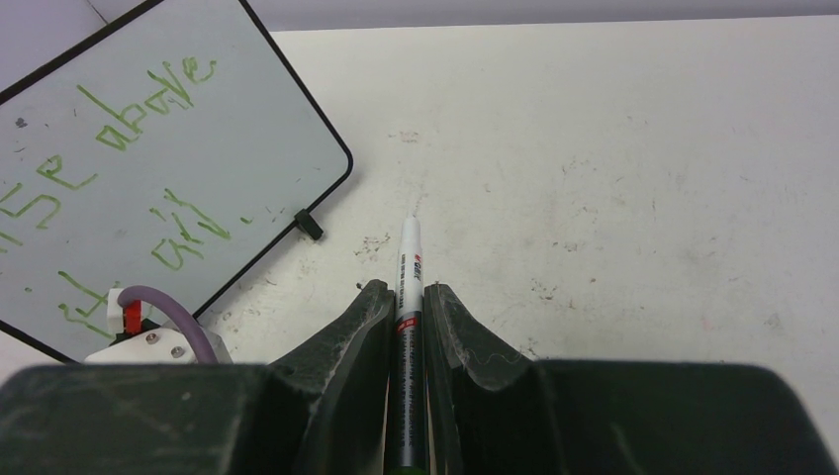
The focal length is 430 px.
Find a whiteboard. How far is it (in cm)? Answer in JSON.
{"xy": [173, 145], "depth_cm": 34.2}
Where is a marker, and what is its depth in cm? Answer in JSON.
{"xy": [406, 439], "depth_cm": 9.8}
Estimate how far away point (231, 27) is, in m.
0.345
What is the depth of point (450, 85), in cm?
52.1
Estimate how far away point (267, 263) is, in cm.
42.9
